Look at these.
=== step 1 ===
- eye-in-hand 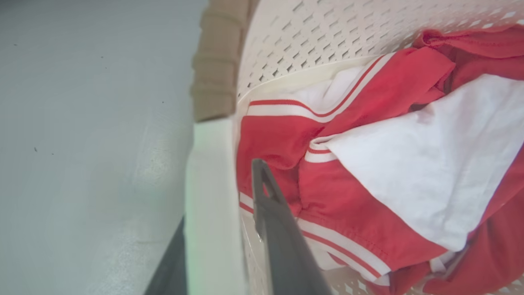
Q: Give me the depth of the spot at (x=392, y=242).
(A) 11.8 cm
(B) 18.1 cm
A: B
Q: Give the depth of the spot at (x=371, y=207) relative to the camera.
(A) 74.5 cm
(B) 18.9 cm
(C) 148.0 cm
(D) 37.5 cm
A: B
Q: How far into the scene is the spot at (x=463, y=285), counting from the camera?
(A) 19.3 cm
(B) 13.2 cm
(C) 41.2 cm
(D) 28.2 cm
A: A
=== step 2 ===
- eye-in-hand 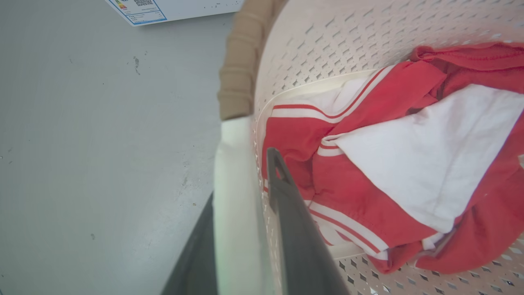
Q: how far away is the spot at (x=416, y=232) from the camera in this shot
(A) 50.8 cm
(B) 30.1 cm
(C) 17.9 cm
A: C
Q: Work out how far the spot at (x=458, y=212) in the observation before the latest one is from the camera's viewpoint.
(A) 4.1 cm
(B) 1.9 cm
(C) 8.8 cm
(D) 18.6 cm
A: D
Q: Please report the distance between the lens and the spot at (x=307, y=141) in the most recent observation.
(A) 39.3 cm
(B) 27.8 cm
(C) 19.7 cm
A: C
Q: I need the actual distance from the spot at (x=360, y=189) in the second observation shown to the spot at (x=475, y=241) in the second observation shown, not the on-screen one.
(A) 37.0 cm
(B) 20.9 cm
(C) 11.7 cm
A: C
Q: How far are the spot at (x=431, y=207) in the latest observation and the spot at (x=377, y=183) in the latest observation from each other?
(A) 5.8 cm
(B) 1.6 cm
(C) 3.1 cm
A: A
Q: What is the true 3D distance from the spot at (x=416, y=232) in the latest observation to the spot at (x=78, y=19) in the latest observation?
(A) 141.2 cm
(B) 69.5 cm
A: B
